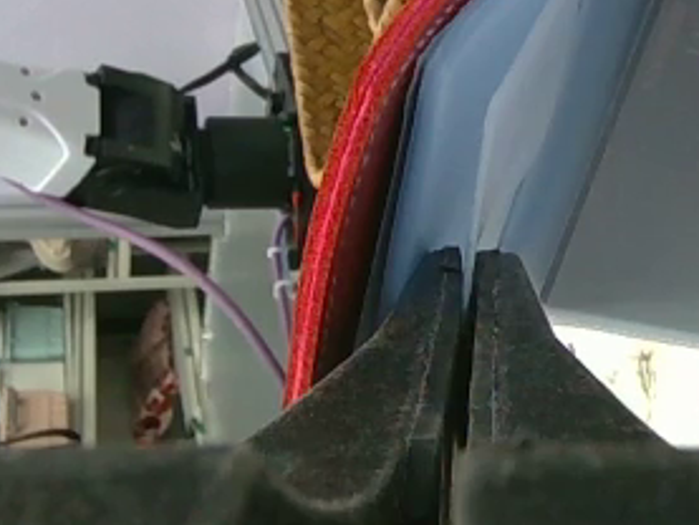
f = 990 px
Prompt: What's the camera's distance to the spot at pixel (614, 407)?
Response: around 8.7 cm

Prompt: From this vantage point, how far off is the spot at pixel (94, 21)?
Response: around 91.2 cm

Prompt: In this picture, how far from the camera is the spot at pixel (34, 87)?
Response: around 59.3 cm

Prompt: distance camera the spot at pixel (680, 299)
Response: around 19.5 cm

